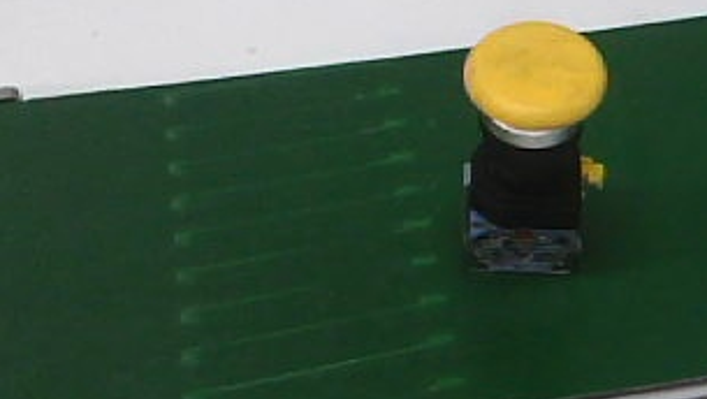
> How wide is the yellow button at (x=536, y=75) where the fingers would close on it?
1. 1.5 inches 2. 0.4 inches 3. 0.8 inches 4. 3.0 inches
1
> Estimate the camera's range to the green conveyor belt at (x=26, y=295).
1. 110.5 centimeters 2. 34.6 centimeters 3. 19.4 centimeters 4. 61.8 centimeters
2
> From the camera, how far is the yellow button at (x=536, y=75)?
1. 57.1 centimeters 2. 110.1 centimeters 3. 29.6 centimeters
3
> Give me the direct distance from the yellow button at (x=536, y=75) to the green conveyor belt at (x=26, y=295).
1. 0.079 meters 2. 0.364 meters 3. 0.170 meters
3
